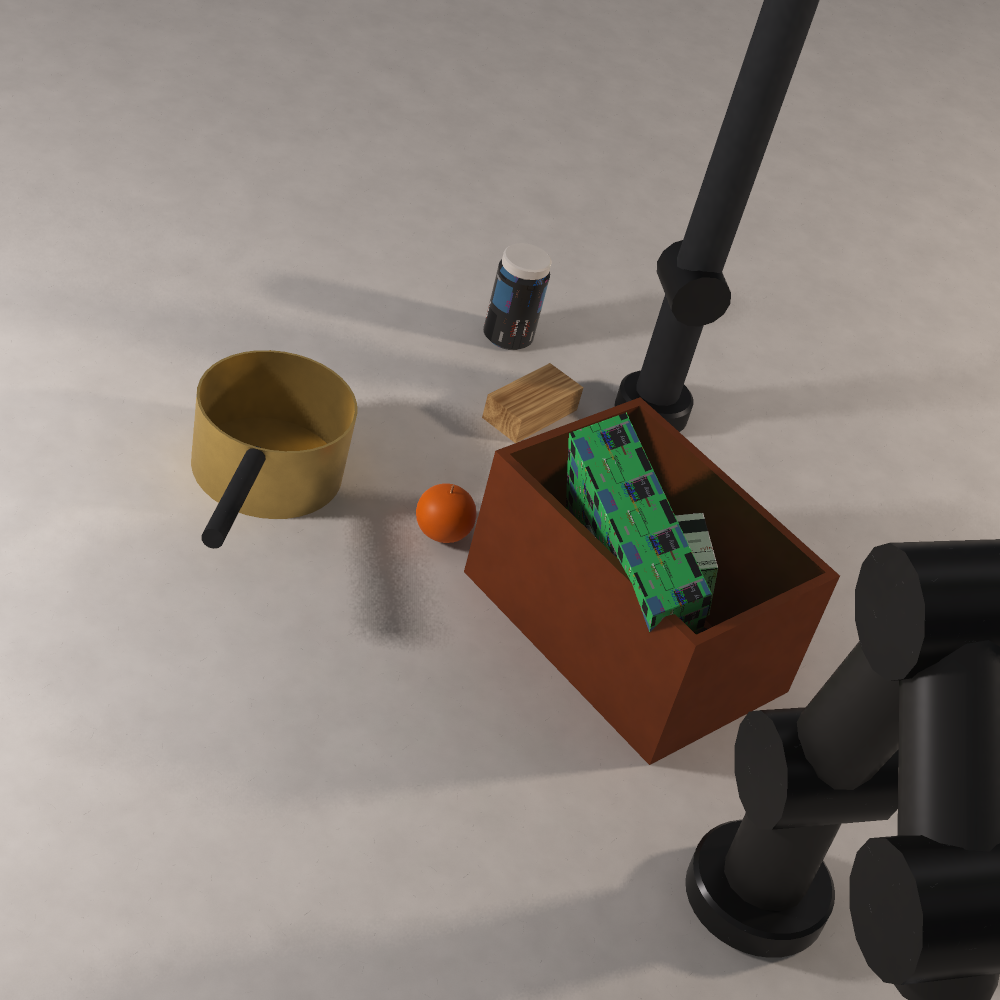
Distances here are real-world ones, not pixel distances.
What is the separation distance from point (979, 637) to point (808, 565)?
497 mm

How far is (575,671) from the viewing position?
185.3 cm

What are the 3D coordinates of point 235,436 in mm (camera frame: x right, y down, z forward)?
(-291, -70, 2037)

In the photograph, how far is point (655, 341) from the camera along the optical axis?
2141 millimetres

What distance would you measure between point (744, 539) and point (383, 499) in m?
0.400

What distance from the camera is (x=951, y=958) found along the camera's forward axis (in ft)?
4.140

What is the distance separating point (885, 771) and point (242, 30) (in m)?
1.644

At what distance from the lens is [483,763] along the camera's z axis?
1764 millimetres

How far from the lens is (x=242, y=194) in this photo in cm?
240.0

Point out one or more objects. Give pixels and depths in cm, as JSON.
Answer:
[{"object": "jar", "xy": [517, 296], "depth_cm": 220.5}, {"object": "box", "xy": [635, 521], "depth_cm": 174.0}]

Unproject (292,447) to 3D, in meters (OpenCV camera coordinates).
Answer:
(-0.229, -0.058, 2.043)

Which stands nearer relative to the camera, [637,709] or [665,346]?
[637,709]

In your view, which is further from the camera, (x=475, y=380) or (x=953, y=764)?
(x=475, y=380)

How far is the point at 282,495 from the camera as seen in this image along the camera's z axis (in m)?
1.936

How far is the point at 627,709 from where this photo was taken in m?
1.805

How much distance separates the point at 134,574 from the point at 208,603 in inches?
3.20

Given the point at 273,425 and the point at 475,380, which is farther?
the point at 475,380

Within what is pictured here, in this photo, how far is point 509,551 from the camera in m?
1.879
